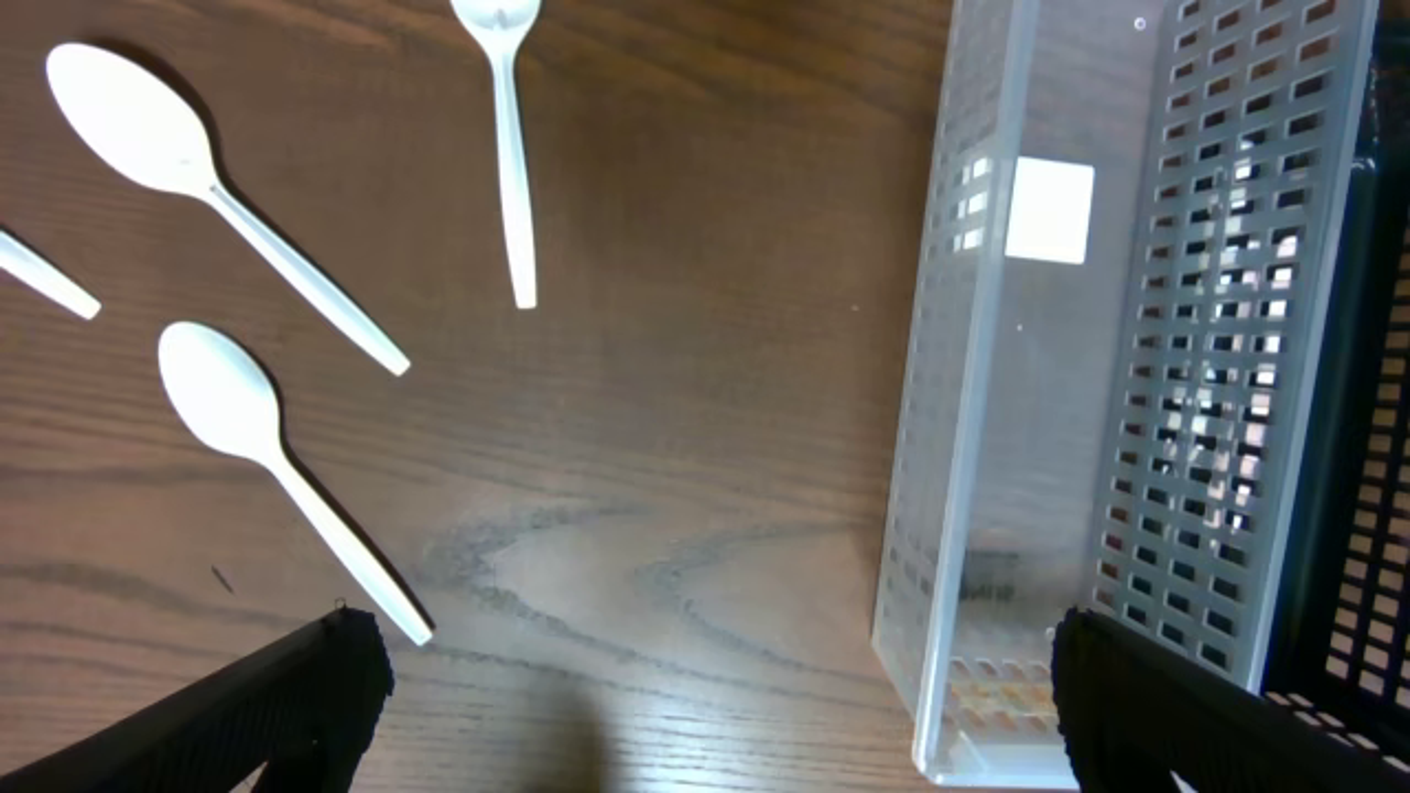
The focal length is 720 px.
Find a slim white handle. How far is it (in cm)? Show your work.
Pixel: (296, 267)
Edge pixels: (212, 191), (404, 370)
Size in the image = √((404 − 212)² + (370 − 191)²) = 262 px
True size ≈ 10.3 cm
Depth = focal length × true size ÷ size in the image = 720 × 10.3 ÷ 262 = 28.3 cm
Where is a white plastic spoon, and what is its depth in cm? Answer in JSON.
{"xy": [23, 263], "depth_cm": 28.2}
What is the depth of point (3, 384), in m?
0.286
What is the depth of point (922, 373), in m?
0.306
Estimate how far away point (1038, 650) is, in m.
0.348
